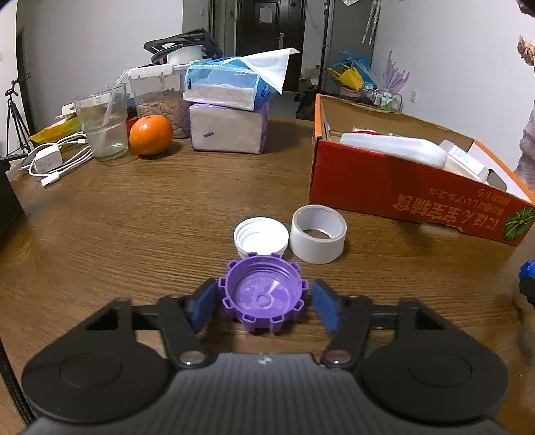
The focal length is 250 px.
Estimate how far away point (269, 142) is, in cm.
36.8
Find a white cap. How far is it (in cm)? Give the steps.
Pixel: (261, 235)
Edge pixels: (233, 237), (288, 237)
Apparent size = 288 - 233 = 55 px
Physical size ≈ 4.2 cm
Depth = focal length · physical size / apparent size = 250 · 4.2 / 55 = 19.1 cm
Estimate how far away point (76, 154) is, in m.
0.341
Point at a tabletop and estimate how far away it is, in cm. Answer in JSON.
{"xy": [134, 228], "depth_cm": 21.3}
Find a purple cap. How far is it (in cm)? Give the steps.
Pixel: (262, 295)
Edge pixels: (222, 293), (305, 293)
Apparent size = 305 - 222 = 83 px
Physical size ≈ 5.0 cm
Depth = focal length · physical size / apparent size = 250 · 5.0 / 83 = 15.1 cm
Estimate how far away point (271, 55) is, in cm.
29.5
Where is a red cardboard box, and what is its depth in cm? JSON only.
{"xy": [400, 188], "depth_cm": 21.3}
